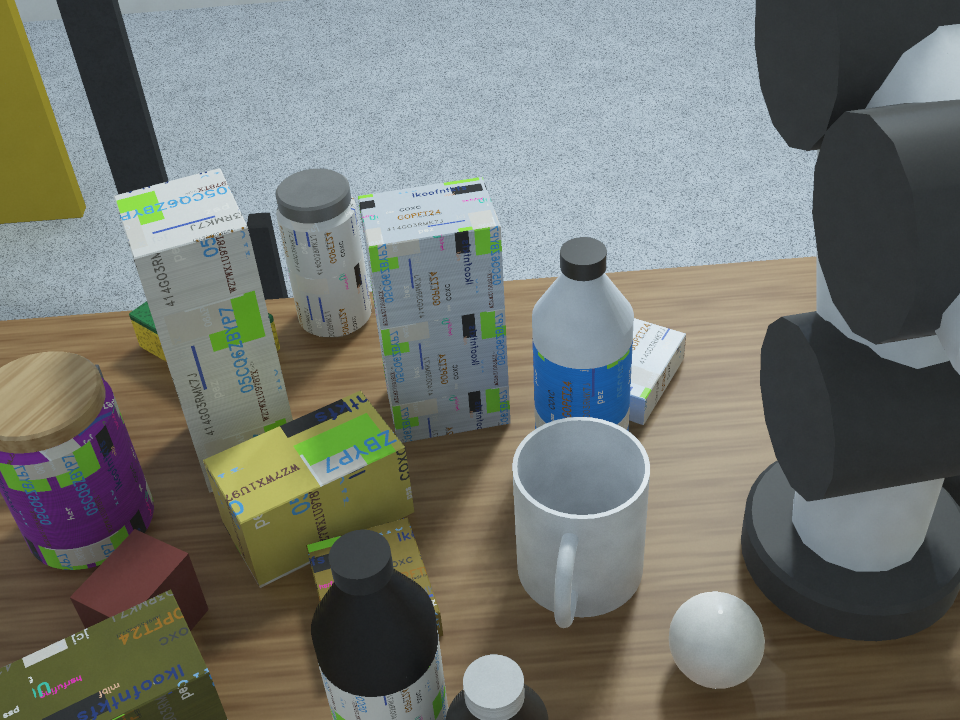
### Determine the physical width of the mug located at 594,543. Report lengths in millimeters. Use a full sentence.
The width across the mug located at 594,543 works out to 81 mm.

### The mug located at 594,543 — how long is it? Report lengths in millimeters. Use a full sentence.
At its longest, the mug located at 594,543 measures roughly 129 mm.

### Tell me the distance between the camera and the box located at 439,306. Report lengths in millimeters. Use a full sentence.
Relative to the camera, the box located at 439,306 sits at a depth of 776 mm.

### What's the grasp width for the box located at 439,306? Report lengths in millimeters. Use a full sentence.
The width of the box located at 439,306 is 89 mm.

